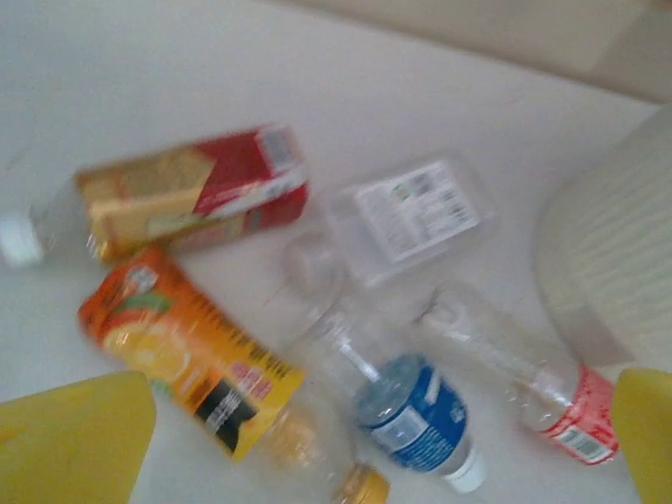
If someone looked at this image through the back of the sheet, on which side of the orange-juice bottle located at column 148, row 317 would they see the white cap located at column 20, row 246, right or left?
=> right
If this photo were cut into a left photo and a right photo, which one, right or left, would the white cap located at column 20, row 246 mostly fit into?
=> left
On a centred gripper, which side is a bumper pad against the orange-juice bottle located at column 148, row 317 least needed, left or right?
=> right
